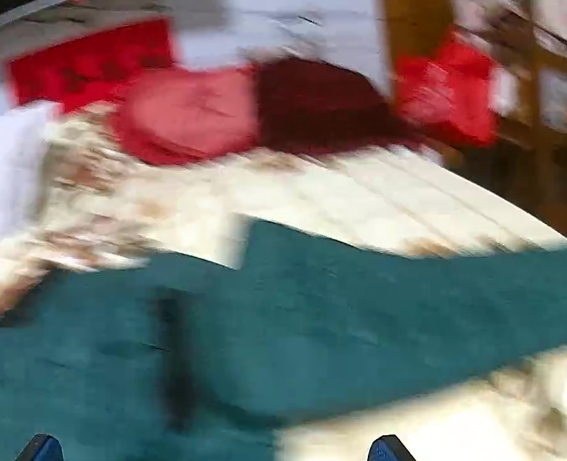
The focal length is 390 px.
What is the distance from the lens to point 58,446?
3.36 inches

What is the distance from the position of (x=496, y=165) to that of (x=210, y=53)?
859 mm

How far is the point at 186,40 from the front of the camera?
3.303 ft

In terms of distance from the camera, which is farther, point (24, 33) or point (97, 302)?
point (24, 33)

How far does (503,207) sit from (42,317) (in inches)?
23.93

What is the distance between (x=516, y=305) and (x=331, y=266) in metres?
0.157

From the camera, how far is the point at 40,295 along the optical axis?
30.9 centimetres

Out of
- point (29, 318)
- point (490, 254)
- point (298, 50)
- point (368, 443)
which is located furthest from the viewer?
point (298, 50)

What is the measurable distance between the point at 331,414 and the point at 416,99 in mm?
1149

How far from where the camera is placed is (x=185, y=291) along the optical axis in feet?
0.892

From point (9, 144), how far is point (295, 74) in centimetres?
77.1

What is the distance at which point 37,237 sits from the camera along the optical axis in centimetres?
54.4

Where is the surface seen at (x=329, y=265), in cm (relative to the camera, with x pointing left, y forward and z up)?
(-3.4, 28.7, -2.5)

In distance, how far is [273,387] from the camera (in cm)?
19.8

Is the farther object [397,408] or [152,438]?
[397,408]

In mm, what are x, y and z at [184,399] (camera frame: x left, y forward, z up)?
(56, 202, -96)

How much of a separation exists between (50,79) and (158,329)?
99.3cm

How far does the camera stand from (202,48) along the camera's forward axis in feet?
3.379

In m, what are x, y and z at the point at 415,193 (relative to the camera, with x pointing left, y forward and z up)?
(-0.200, 0.570, 0.065)

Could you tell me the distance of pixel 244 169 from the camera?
0.824m

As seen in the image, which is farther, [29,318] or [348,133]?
[348,133]

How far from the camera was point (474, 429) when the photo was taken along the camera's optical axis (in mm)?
197

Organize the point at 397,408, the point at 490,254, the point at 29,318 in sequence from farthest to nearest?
1. the point at 490,254
2. the point at 29,318
3. the point at 397,408
